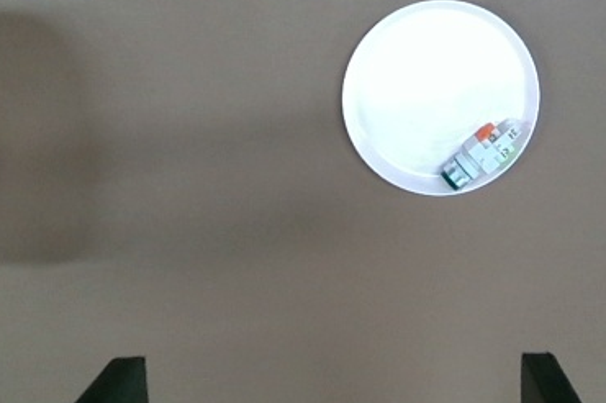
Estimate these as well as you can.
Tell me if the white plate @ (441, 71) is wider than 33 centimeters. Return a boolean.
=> False
